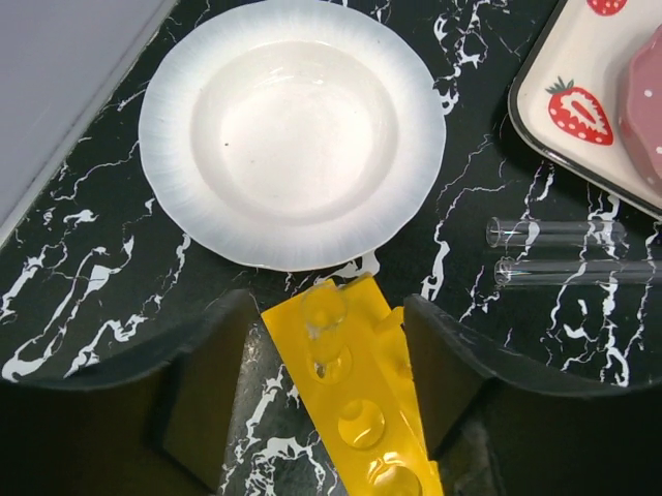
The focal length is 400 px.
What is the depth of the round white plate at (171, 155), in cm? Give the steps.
Actual size ≈ 20.6 cm
Edge pixels: (139, 135), (445, 135)
Size in the image = 445 − 139 = 306 px
Depth = focal length × actual size ÷ size in the image = 400 × 20.6 ÷ 306 = 26.9 cm
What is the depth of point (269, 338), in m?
0.276
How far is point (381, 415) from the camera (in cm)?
18.4
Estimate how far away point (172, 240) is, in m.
0.291
